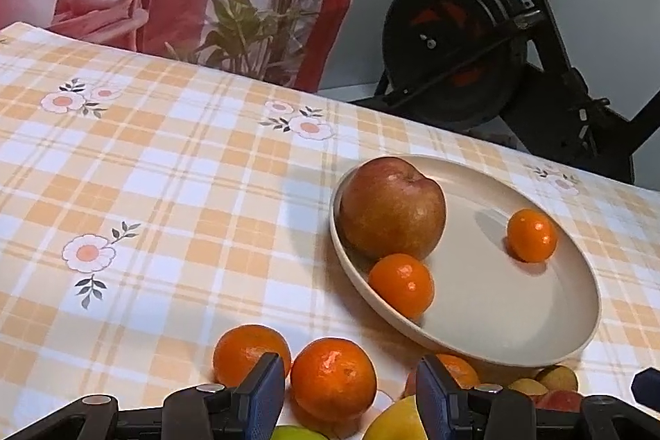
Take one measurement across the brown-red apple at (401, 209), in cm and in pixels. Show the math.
Actual size ≈ 6.5 cm
Edge pixels: (337, 209), (446, 210)
Size in the image = √((446 - 337)² + (210 - 209)²) = 109 px
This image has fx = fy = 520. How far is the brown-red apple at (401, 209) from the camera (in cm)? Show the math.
Distance from the camera = focal length · actual size / size in the image = 520 · 6.5 / 109 = 31.0 cm
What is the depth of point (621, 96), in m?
1.31
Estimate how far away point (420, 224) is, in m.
0.30
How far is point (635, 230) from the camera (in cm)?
48.5
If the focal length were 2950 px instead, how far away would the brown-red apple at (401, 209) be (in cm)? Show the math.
Distance from the camera = focal length · actual size / size in the image = 2950 · 6.5 / 109 = 175.9 cm
